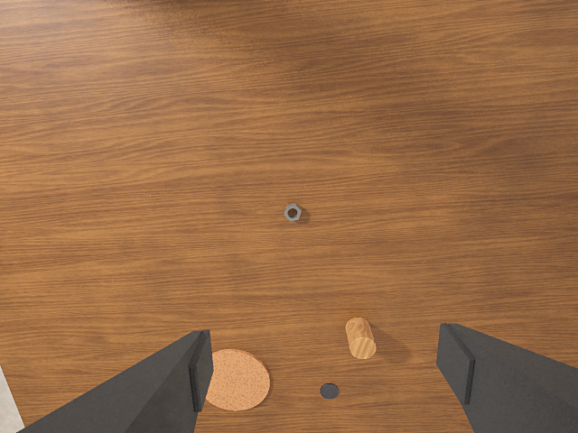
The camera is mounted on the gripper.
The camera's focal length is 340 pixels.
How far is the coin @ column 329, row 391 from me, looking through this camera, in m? 0.424 m
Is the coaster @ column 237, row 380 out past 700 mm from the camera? No
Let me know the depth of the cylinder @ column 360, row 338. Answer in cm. 35.8 cm
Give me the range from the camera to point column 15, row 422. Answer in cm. 128.7 cm
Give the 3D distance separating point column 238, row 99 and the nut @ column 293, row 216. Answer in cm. 12.9 cm
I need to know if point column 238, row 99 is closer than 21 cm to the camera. No
